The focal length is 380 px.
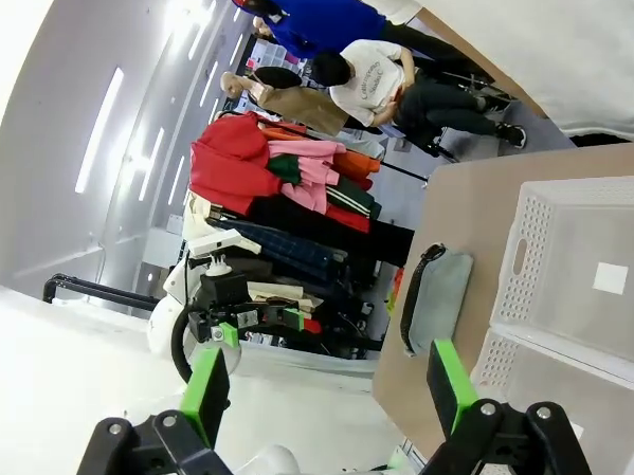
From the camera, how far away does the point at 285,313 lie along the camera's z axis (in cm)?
51.4

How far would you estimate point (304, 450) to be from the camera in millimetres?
1813

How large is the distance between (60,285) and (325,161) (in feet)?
5.013

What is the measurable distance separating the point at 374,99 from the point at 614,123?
1.689 metres

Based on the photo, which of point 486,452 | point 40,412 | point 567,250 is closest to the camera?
point 486,452

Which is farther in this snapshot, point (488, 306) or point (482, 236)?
point (482, 236)

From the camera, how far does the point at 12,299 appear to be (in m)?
1.508

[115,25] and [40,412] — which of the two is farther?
[115,25]

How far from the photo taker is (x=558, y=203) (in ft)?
1.599

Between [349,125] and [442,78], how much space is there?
1.071 meters

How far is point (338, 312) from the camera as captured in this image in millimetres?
2949

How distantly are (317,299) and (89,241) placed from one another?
2369 millimetres

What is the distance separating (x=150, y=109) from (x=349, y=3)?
271.9 centimetres

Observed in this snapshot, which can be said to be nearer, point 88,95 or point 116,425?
point 116,425

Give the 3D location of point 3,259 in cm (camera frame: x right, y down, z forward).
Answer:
(-177.0, 11.9, 165.2)

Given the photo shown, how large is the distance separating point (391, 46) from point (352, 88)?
33.7 centimetres

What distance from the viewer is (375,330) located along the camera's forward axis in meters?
2.821

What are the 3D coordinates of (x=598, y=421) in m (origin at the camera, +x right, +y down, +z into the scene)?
(0.338, 0.220, 0.333)

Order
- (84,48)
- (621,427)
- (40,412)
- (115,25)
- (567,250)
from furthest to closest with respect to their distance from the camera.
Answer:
(115,25)
(84,48)
(40,412)
(567,250)
(621,427)

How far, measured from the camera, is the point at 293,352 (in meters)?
2.233

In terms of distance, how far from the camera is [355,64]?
6.320 ft

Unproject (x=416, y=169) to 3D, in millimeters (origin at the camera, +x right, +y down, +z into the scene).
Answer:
(741, -507, 2777)

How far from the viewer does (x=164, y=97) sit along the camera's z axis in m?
4.014
